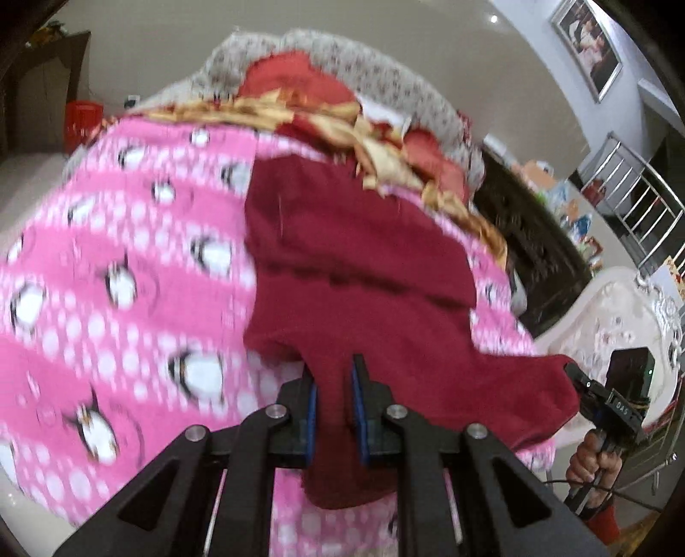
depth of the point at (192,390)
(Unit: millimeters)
190 millimeters.
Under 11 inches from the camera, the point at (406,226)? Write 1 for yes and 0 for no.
0
